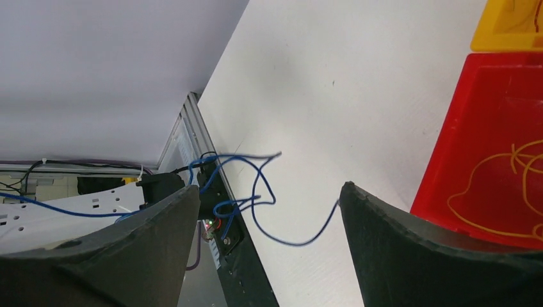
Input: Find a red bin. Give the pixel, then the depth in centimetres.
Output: <506, 128>, 22 cm
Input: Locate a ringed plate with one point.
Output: This photo doesn't show any ringed plate.
